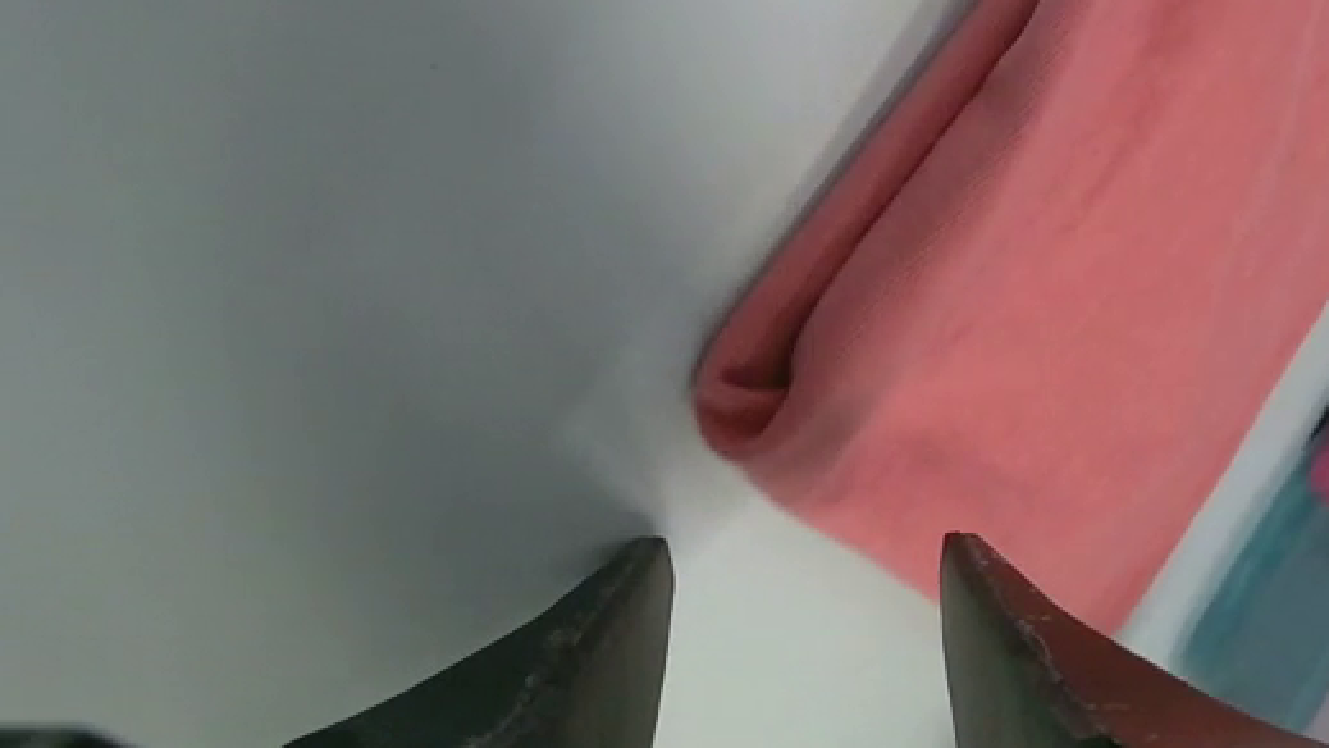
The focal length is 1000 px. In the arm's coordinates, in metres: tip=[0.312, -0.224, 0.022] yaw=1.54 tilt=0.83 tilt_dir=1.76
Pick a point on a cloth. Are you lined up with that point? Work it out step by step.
Cloth: at (1035, 316)
Spot straight below the gripper: (720, 499)
Offset right in the image ≈ 0.070 m
Offset up in the image ≈ 0.004 m
Image right, in the arm's axes = (cos(yaw), sin(yaw)) = (cos(1.54), sin(1.54)) = (0.031, 1.000)
Image up, in the arm's axes = (-sin(yaw), cos(yaw)) = (-1.000, 0.031)
Move = offset right * image right + offset up * image up = 0.070 * (0.031, 1.000) + 0.004 * (-1.000, 0.031) = (-0.002, 0.070) m
New position = tip + move = (0.312, -0.224) + (-0.002, 0.070) = (0.310, -0.154) m
Length of the move = sqrt((-0.002)^2 + 0.070^2) = 0.070 m
Lined up (within 0.02 m)? 0.070 >= 0.02, so no
